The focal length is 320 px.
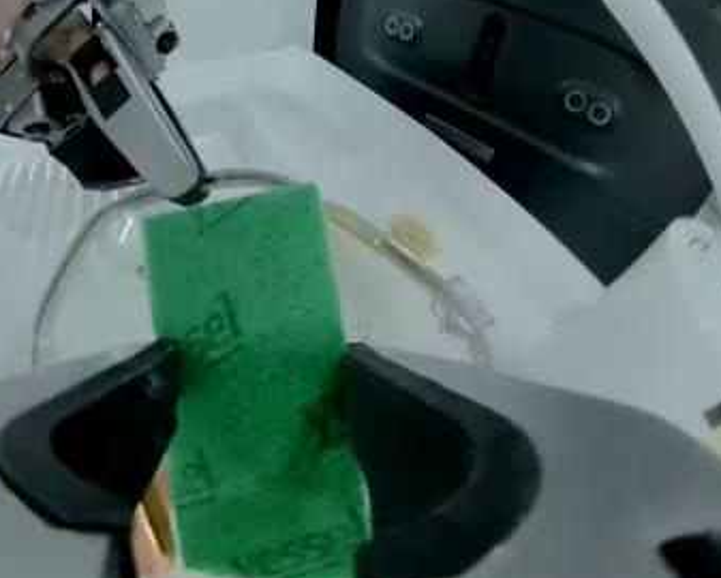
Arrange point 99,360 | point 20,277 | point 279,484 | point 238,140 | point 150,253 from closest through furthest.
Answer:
point 99,360 → point 150,253 → point 279,484 → point 20,277 → point 238,140

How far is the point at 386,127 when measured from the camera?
0.856ft

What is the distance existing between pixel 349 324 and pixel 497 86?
29.2 cm

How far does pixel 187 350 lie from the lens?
0.342ft

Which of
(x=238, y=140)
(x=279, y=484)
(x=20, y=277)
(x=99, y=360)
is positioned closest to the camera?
(x=99, y=360)

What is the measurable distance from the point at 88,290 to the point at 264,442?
0.201m

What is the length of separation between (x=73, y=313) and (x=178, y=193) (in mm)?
158

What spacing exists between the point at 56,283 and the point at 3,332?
59 mm

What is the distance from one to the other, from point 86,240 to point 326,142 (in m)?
0.231

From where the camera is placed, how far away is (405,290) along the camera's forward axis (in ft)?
0.655

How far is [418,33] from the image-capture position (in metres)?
0.322

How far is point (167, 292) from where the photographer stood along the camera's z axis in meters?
0.101

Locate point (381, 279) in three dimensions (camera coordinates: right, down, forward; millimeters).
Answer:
(13, -6, 202)

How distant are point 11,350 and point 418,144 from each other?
1.178ft

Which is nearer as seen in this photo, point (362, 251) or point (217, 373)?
point (217, 373)

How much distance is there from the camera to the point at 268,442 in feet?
0.381

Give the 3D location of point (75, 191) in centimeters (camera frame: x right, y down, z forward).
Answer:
(-26.4, -7.7, 21.5)

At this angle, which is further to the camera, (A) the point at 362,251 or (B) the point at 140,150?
(A) the point at 362,251

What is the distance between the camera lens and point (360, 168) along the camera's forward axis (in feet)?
0.822

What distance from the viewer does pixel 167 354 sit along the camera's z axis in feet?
0.316

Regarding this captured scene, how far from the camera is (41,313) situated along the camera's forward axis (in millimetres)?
177

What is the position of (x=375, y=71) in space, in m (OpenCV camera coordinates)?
(0.038, -0.298, 0.395)

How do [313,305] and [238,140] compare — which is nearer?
[313,305]
